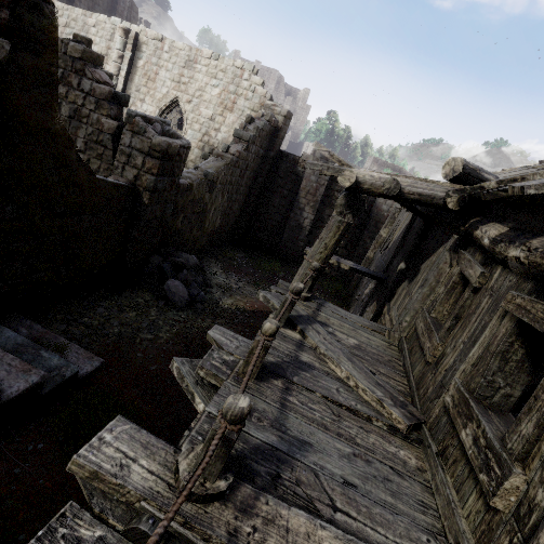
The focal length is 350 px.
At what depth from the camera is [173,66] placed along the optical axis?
18.2 metres

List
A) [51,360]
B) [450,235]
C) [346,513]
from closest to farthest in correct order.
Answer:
[346,513] → [51,360] → [450,235]

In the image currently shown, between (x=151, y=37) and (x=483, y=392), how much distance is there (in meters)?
22.0

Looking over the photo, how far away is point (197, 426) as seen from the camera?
3.25m

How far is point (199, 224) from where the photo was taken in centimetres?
1387

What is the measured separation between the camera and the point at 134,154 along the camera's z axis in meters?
9.02

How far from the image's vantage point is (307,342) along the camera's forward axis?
5.43m

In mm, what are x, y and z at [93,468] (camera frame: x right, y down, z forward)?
(-1279, 1394, 2569)

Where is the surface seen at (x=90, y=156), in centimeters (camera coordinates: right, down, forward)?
(-532, -341, 978)

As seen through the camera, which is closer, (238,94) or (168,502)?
(168,502)

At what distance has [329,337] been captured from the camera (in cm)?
564

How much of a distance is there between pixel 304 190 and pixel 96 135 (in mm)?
11565

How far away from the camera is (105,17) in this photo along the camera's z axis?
18403 mm

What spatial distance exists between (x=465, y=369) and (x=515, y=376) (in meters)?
0.57

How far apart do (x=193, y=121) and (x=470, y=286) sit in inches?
693

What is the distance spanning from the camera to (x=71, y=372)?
596cm

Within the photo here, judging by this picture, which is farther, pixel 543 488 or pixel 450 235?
pixel 450 235

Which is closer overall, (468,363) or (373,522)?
(373,522)

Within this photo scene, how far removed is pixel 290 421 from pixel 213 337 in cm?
151

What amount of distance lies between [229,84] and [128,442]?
18620mm

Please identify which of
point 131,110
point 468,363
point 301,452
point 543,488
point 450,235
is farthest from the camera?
point 131,110

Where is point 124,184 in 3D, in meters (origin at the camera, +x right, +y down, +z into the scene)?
(-3.79, -2.28, 8.68)

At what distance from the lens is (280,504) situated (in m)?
2.78
